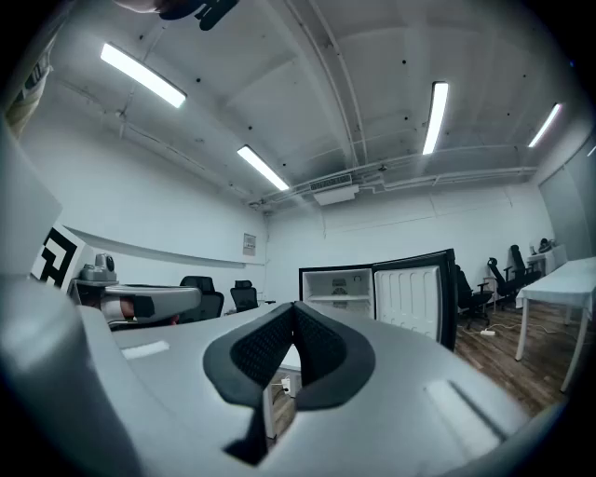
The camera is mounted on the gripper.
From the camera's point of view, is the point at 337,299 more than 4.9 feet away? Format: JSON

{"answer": false}

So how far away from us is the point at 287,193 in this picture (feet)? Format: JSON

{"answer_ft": 12.2}

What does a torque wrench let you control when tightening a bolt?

How much turning force is applied

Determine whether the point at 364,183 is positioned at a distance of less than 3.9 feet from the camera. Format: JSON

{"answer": false}

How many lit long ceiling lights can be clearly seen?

Four lit long ceiling lights can be clearly seen.

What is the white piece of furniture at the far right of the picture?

It is a white table.

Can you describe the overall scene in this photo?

This is a wide fisheye view of a white-walled room with a wood-look floor, seen from just behind a gripper with dark fingers. Office chairs and a white table stand around the room. A small fridge is open near the middle.

